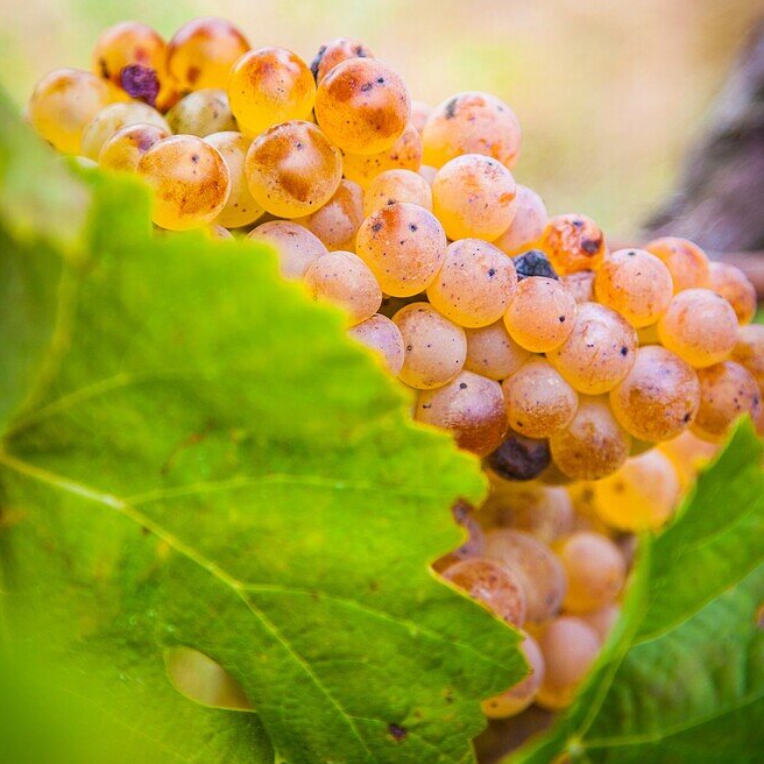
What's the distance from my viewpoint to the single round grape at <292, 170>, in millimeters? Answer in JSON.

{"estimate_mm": 202}

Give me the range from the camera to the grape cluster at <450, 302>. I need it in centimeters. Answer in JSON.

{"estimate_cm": 20.8}

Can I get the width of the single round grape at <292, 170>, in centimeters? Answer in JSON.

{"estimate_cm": 1.4}

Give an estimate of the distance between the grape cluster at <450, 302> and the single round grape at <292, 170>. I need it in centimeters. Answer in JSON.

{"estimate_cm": 3.0}

